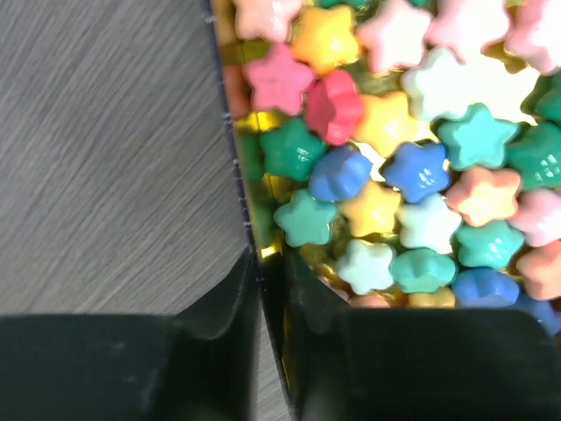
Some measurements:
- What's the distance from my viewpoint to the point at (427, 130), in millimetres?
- 118 millimetres, roughly.
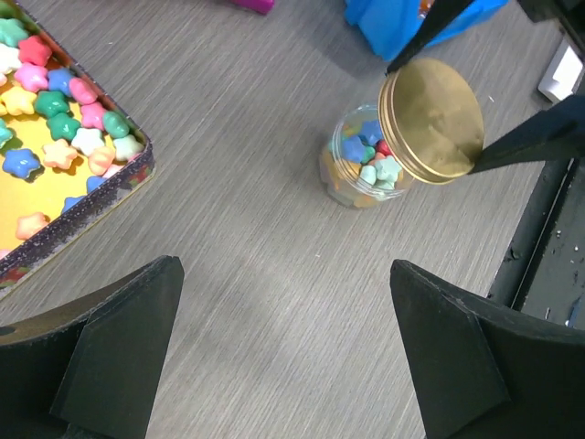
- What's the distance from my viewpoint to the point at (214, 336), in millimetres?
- 295 millimetres, roughly.
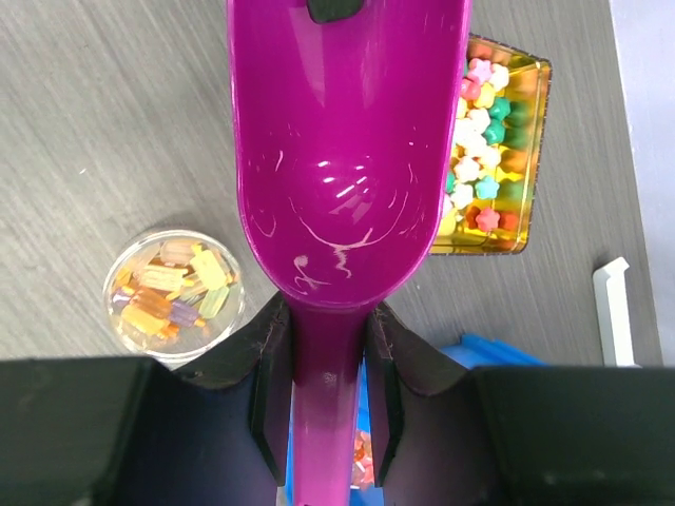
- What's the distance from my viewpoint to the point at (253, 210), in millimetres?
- 124 millimetres, roughly.
